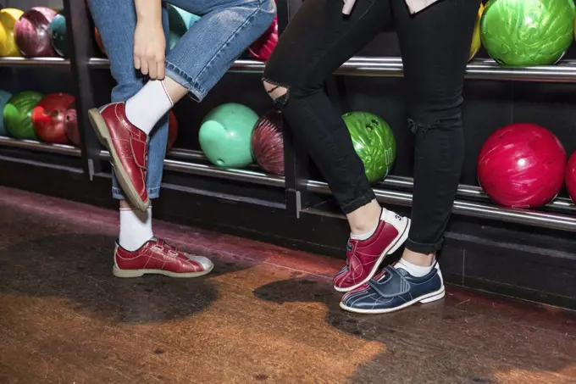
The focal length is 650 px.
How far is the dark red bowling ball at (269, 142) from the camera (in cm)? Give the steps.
Endpoints: (273, 110), (274, 174)
True size ≈ 21.4 cm
Apparent size = √((274 − 273)² + (174 − 110)²) = 64 px
Distance from the camera = focal length × true size ÷ apparent size = 650 × 21.4 ÷ 64 = 217.3 cm
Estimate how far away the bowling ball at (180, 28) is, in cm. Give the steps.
Endpoints: (169, 3), (169, 50)
True size ≈ 16.1 cm
Apparent size = 50 − 3 = 47 px
Distance from the camera = focal length × true size ÷ apparent size = 650 × 16.1 ÷ 47 = 222.7 cm
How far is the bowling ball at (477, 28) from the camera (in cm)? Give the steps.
Endpoints: (482, 2), (471, 59)
True size ≈ 15.9 cm
Apparent size = √((482 − 471)² + (59 − 2)²) = 58 px
Distance from the camera = focal length × true size ÷ apparent size = 650 × 15.9 ÷ 58 = 178.2 cm
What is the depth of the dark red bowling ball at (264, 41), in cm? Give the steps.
Endpoints: (277, 18), (247, 53)
True size ≈ 15.0 cm
Apparent size = √((277 − 247)² + (53 − 18)²) = 46 px
Distance from the camera = focal length × true size ÷ apparent size = 650 × 15.0 ÷ 46 = 212.0 cm
